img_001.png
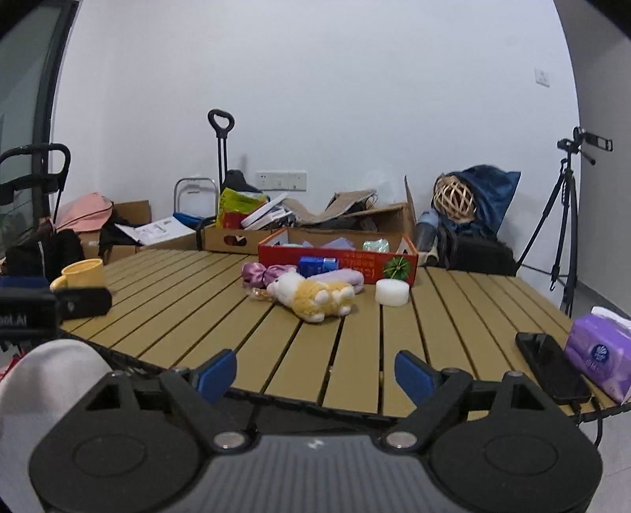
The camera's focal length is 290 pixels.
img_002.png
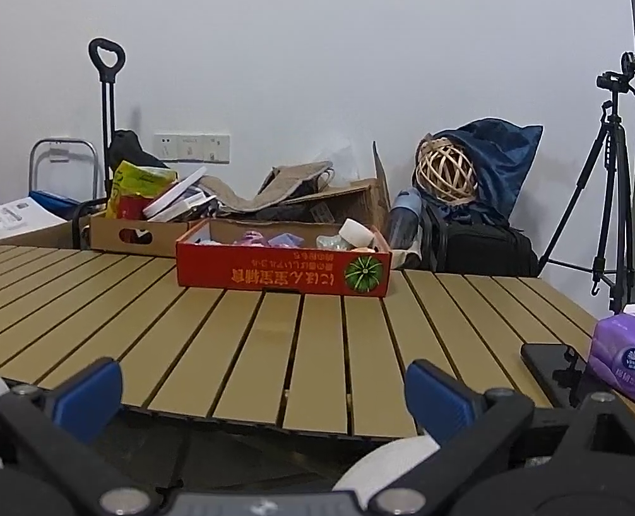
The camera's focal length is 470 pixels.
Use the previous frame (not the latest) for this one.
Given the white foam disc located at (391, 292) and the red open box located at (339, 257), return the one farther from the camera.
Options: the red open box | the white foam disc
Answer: the red open box
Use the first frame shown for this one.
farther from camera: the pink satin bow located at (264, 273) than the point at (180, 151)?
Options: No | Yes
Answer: No
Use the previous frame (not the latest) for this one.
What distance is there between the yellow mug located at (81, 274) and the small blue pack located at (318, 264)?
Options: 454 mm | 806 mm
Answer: 454 mm
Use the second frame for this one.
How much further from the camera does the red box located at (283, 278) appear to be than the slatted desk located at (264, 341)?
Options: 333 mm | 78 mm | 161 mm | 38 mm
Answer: 161 mm
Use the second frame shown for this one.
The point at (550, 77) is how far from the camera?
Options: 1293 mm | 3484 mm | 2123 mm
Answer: 1293 mm
